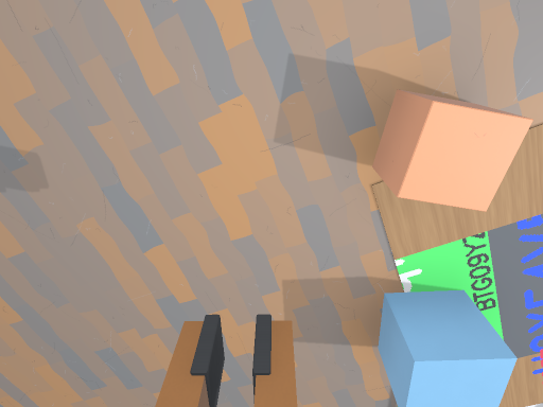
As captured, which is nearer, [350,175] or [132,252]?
[350,175]

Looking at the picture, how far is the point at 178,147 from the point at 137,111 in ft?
0.089

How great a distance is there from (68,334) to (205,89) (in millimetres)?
209

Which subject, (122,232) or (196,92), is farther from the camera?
(122,232)

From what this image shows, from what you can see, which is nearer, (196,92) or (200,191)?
(196,92)

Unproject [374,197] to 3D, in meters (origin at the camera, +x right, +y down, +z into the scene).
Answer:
(0.060, -0.003, 0.186)

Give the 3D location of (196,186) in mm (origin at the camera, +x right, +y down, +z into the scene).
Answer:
(-43, -10, 185)

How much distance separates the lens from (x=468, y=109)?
0.123 m

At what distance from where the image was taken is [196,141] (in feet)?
0.569

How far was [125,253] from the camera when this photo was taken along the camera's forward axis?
206mm

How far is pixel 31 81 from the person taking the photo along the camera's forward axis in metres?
0.161

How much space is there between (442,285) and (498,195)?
0.068 metres

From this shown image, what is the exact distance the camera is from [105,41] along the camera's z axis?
0.502ft

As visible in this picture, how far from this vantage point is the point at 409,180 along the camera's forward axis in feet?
0.447

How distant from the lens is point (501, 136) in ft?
0.419

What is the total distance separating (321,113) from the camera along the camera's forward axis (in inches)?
6.54

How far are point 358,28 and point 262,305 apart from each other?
176 mm
